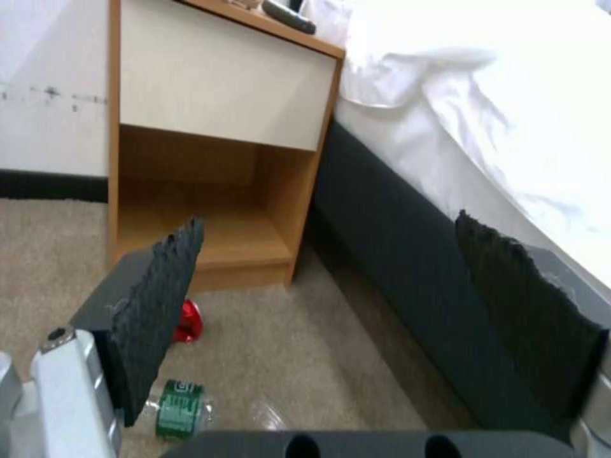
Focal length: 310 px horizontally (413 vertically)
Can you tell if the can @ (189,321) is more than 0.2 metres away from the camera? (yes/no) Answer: yes
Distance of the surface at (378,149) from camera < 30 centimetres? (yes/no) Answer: no
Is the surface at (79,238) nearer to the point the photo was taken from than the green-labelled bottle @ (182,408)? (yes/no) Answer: no
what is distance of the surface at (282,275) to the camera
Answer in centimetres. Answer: 79 centimetres
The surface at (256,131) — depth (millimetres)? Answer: 581 millimetres
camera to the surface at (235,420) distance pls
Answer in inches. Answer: 20 inches
